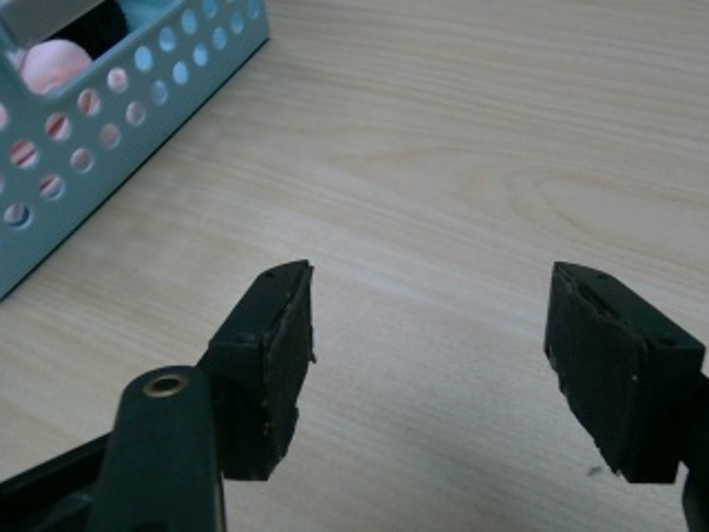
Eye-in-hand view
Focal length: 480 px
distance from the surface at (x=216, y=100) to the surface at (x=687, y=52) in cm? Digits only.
23.7

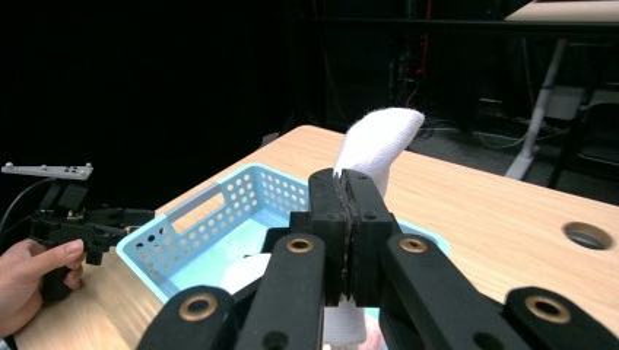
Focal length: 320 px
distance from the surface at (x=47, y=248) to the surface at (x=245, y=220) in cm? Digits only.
23.8

